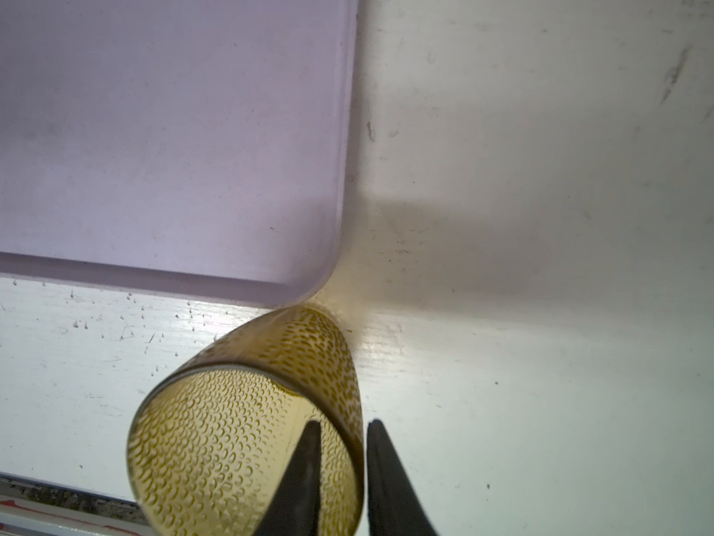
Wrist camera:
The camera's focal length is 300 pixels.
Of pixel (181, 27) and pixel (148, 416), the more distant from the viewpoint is pixel (181, 27).
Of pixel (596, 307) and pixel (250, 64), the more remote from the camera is pixel (596, 307).
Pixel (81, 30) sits 13.0 cm from the camera.
